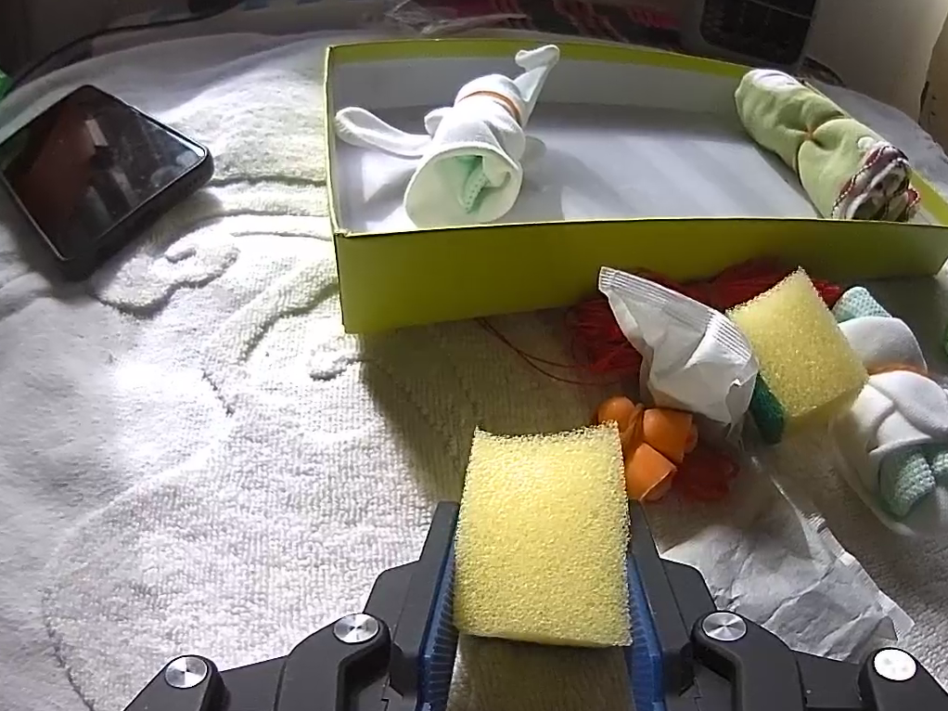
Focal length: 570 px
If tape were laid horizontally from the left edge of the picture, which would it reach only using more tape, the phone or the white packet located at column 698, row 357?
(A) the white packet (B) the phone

(A) the white packet

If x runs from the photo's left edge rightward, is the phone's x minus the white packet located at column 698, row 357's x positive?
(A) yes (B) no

(B) no

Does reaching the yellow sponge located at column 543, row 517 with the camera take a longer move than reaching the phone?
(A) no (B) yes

(A) no

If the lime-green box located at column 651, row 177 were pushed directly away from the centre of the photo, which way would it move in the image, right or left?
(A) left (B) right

(B) right

